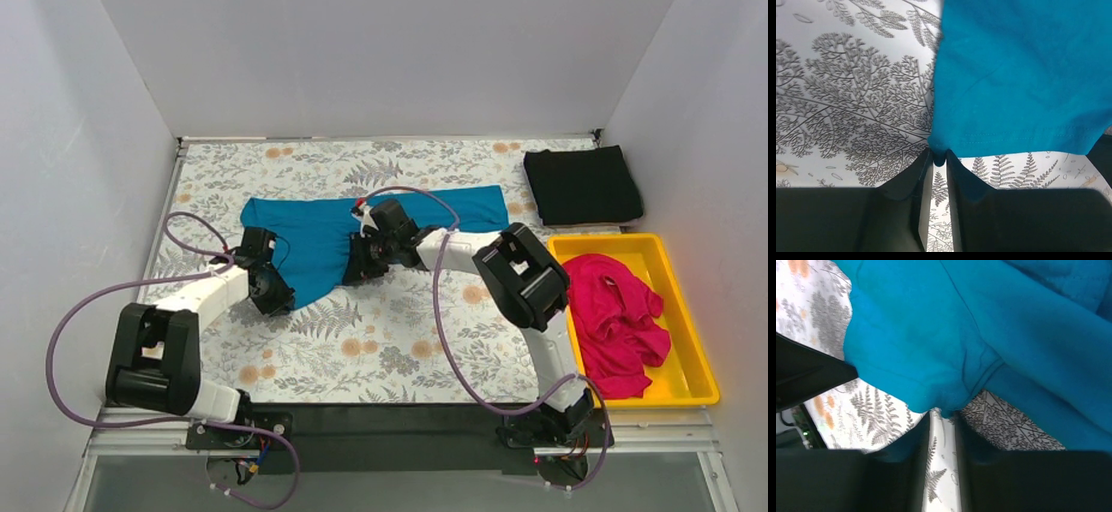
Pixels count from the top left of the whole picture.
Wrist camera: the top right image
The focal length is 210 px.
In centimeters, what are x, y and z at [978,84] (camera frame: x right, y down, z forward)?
(2.4, -2.6, 12.6)

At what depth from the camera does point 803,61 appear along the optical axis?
97 mm

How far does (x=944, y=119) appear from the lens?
13.3 centimetres

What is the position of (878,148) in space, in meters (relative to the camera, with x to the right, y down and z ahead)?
(-0.041, 0.014, 0.138)

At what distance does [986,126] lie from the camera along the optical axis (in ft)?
0.48

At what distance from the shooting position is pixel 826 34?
93 millimetres

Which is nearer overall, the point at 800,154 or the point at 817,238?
the point at 817,238

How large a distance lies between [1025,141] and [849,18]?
143 mm

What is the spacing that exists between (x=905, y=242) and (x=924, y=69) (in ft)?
0.28

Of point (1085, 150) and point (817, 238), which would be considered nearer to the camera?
point (817, 238)

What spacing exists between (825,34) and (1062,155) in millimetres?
209

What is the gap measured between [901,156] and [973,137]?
0.05 metres

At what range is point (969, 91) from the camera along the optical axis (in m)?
0.13

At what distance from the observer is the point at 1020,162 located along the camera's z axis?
18.4cm

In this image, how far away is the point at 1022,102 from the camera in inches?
5.53

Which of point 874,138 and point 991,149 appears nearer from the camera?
point 874,138

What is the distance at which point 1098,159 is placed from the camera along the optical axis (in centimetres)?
17.0
